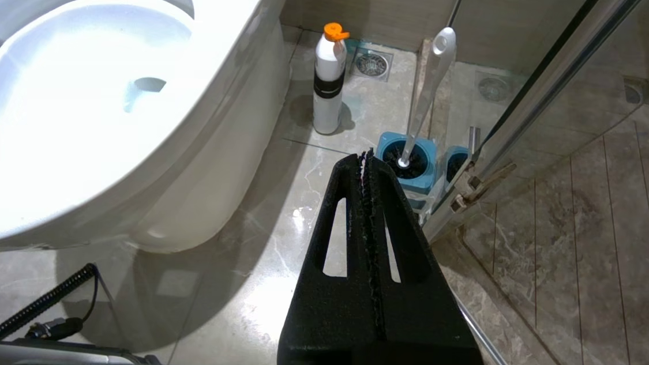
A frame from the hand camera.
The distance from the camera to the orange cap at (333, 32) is 63 cm.
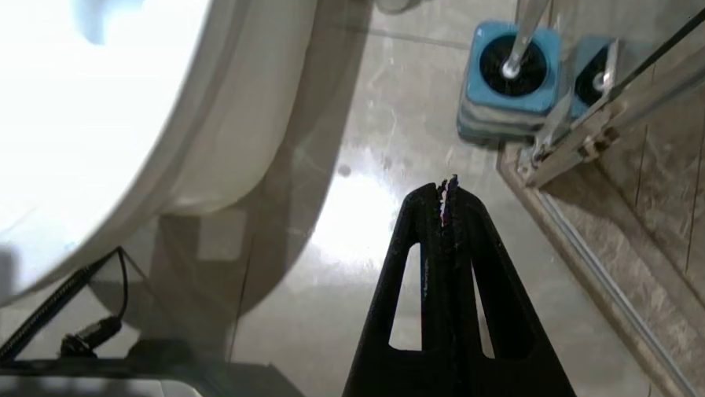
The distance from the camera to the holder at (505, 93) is 57 cm.
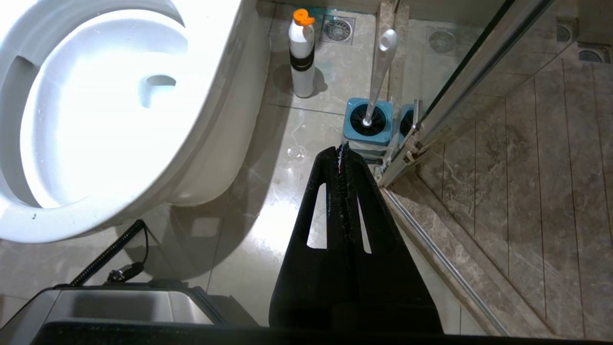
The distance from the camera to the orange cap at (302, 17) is 63 cm.
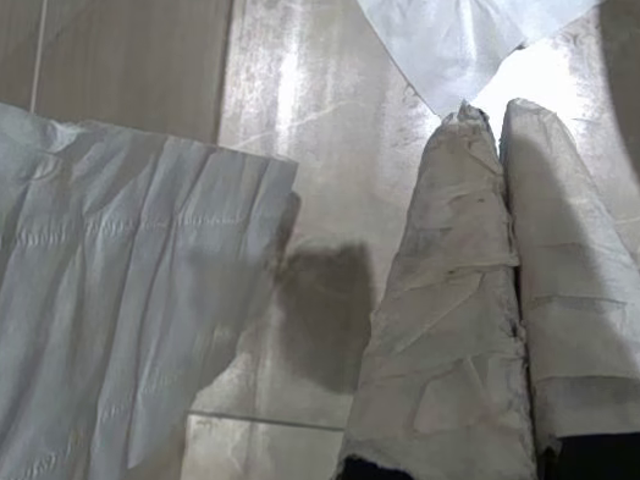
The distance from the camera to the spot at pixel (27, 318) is 16 cm.
